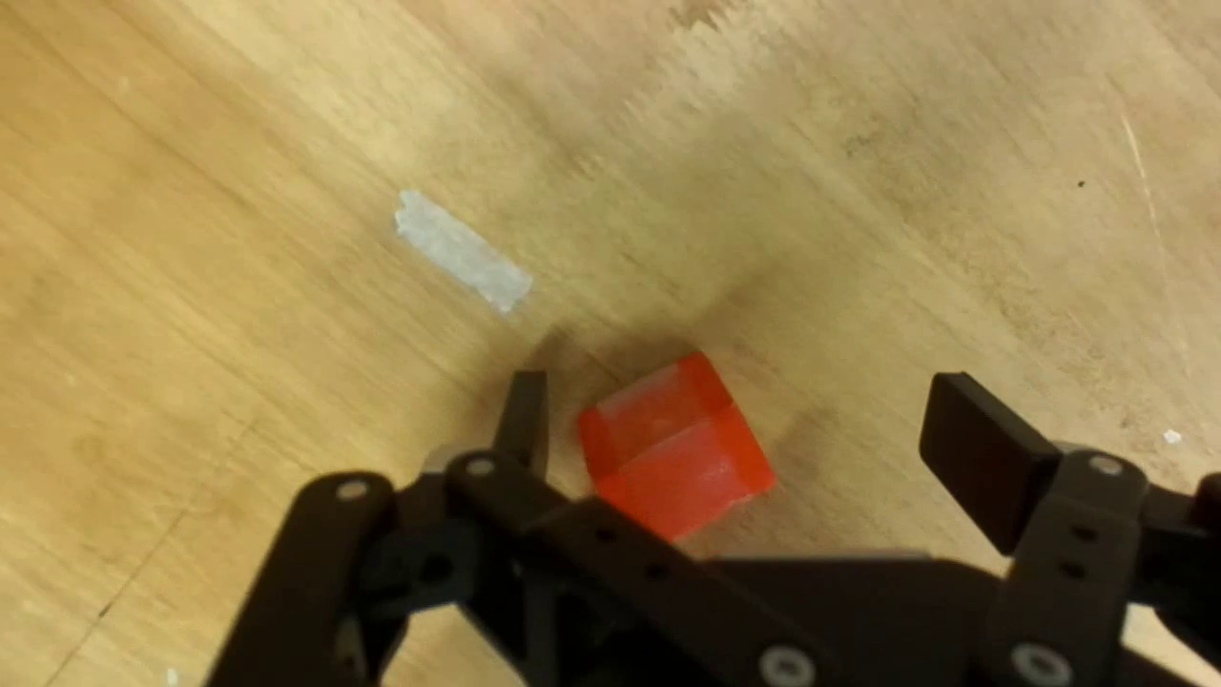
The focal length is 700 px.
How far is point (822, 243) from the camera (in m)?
0.189
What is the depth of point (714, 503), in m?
0.163
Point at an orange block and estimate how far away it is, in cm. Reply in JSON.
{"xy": [675, 464], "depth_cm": 16.2}
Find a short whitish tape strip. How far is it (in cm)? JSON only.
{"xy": [430, 227], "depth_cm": 18.7}
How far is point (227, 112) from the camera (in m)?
0.181
